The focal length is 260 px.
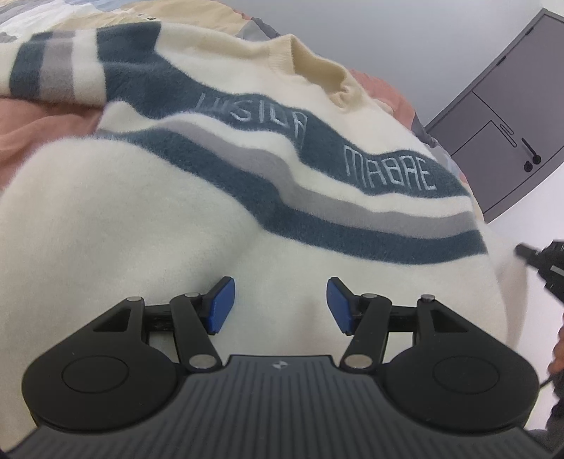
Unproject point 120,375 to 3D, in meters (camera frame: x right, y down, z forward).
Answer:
(-0.040, 0.039, 0.048)

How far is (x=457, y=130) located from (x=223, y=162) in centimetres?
183.3

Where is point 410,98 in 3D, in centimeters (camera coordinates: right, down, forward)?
(85.3, -80.1, 149.4)

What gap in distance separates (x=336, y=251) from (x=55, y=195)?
0.656 ft

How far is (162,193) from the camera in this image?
144mm

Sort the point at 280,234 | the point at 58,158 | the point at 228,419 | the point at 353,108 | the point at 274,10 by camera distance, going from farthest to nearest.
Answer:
the point at 274,10, the point at 353,108, the point at 280,234, the point at 58,158, the point at 228,419

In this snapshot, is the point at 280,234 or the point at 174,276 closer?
the point at 174,276

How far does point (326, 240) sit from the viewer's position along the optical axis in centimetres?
21.2

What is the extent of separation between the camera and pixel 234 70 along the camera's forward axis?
1.037ft

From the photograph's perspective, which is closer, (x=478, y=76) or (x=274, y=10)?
(x=274, y=10)

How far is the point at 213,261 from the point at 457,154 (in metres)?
1.768

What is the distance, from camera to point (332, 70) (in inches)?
15.66

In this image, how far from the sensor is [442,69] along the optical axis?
1287 millimetres

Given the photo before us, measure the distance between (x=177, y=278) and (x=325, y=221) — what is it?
0.134 metres

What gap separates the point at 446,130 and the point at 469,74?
464 mm

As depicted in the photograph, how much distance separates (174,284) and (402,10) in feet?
5.431

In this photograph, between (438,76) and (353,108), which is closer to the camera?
(353,108)

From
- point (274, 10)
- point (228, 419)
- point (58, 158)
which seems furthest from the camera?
point (274, 10)

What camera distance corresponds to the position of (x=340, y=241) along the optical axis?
8.63 inches

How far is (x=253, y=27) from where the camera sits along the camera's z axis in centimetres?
52.7

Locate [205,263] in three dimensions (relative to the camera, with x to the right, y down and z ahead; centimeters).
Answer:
(-4.2, 2.4, 14.1)

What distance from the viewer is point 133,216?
128mm

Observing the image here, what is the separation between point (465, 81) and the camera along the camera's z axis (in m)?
1.333
